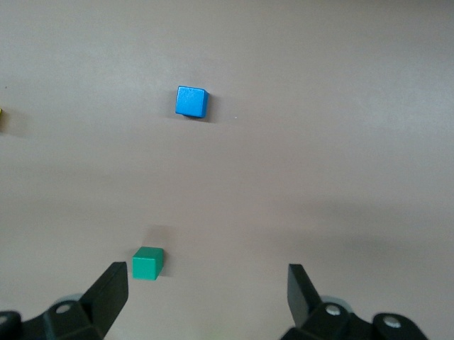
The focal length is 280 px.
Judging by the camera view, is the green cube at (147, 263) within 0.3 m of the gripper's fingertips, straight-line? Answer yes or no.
no

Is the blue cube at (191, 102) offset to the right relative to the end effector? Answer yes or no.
no

